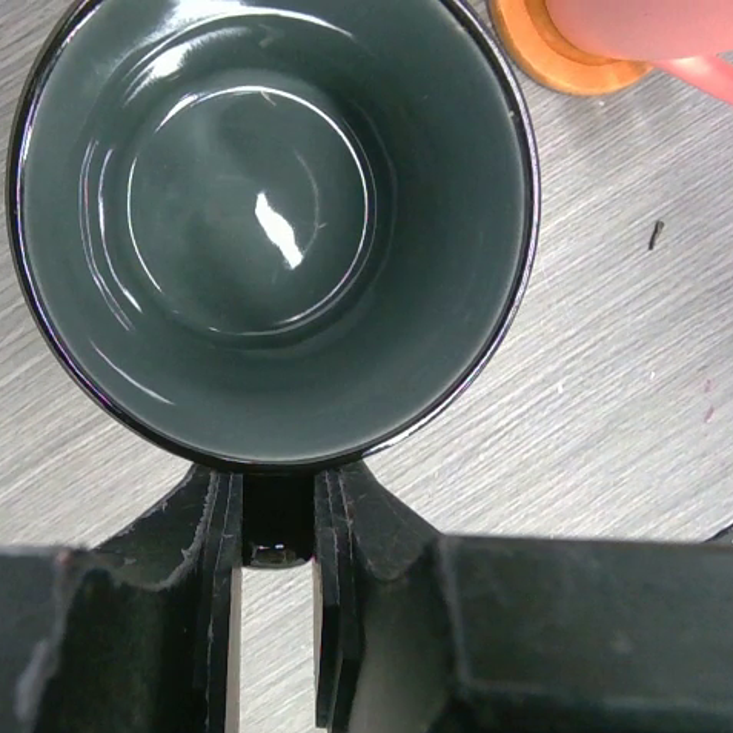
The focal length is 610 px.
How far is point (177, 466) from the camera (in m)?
0.250
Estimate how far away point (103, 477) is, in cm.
24.5
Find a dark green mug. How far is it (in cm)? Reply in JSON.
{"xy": [272, 199], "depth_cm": 12.9}
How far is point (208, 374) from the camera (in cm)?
12.4
